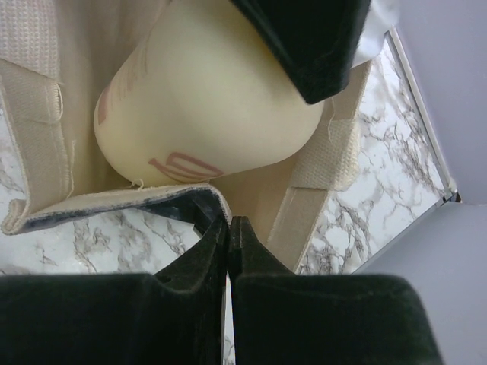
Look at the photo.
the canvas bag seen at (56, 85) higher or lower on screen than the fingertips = higher
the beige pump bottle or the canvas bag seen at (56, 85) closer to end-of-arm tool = beige pump bottle
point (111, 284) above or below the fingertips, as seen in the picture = below
